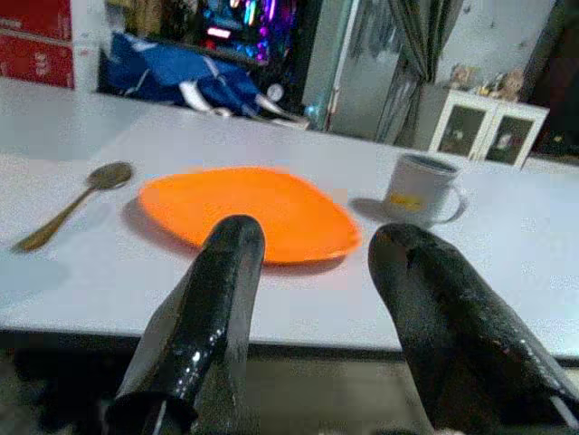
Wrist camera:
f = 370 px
1. the depth at the surface at (298, 127)? (in mm) Number only.
942
2. In this picture, how far from the camera is the surface at (268, 187)? (in mm) Number only.
474
3. Find the depth of the surface at (466, 304). (in mm) Number only.
65
4. Estimate the true distance between the surface at (298, 127) and the surface at (268, 187). (in mm) Number only.
508
